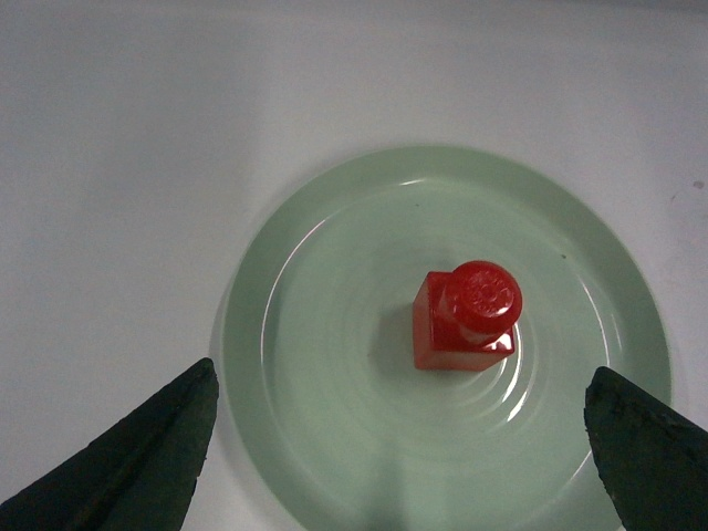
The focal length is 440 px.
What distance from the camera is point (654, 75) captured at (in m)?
0.283

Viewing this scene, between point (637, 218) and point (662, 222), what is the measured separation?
0.013 m

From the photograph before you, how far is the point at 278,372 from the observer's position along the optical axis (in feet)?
0.613

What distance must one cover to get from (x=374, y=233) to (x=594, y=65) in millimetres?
198

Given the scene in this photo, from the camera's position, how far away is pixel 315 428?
0.178 m

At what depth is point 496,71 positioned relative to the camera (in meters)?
0.275

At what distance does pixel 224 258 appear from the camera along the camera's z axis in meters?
0.211

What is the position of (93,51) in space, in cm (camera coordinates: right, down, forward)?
(-16.3, -13.5, 26.5)

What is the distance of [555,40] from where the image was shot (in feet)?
0.956

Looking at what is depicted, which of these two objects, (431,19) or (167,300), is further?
(431,19)

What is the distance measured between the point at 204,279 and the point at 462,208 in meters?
0.132

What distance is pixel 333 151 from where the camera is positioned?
0.240 m

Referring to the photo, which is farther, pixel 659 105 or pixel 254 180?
pixel 659 105

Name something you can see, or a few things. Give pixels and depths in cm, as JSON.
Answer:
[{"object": "green plate", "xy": [333, 441], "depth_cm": 17.7}, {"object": "red block", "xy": [465, 319], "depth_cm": 14.6}]

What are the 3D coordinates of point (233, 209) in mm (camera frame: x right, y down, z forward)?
(-65, -33, 222)

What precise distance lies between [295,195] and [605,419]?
0.509ft

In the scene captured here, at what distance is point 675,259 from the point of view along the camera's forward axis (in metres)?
0.225

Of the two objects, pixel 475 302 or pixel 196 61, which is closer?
pixel 475 302
